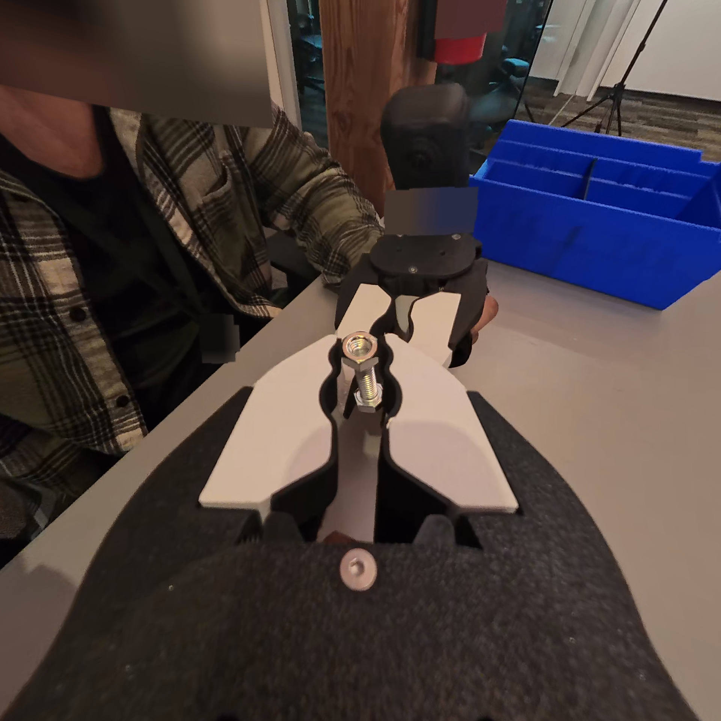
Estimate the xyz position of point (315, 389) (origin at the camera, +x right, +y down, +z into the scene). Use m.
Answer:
(-0.014, 0.009, 0.094)

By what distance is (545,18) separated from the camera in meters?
2.011

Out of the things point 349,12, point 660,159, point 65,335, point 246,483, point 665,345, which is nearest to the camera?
point 246,483

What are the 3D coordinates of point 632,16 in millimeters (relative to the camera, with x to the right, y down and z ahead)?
(2544, -3223, 2832)

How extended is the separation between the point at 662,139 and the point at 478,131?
2.009m

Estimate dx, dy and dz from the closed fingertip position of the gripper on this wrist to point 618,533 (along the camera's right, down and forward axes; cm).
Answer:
(19.4, 14.0, 8.4)

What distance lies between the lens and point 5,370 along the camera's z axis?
0.237 m

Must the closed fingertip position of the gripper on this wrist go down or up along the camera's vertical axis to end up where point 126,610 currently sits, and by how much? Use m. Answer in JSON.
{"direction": "down", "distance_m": 0.048}

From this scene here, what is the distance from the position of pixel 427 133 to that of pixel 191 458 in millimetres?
174

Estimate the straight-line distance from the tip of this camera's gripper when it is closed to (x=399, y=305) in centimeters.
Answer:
9.0

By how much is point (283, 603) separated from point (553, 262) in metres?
0.450

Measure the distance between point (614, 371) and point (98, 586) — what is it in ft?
1.327

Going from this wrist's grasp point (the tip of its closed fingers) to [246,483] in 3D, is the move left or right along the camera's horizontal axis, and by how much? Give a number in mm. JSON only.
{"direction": "left", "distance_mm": 25}

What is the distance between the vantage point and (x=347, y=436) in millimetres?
273

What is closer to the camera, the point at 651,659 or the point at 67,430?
the point at 651,659

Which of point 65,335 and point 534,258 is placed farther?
point 534,258

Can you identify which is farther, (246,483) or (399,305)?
(399,305)

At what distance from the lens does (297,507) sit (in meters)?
0.068

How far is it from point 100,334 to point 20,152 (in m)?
0.145

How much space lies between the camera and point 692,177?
1.319ft

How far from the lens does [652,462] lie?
0.258 m

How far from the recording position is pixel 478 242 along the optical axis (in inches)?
8.08

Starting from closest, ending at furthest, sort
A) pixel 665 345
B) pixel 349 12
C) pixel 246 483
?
pixel 246 483 < pixel 665 345 < pixel 349 12

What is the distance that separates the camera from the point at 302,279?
0.478 meters

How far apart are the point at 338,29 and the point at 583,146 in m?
0.477

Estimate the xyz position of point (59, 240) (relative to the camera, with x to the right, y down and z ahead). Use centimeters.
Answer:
(-24.9, -9.9, 25.0)

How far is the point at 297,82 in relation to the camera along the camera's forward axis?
3.137 meters
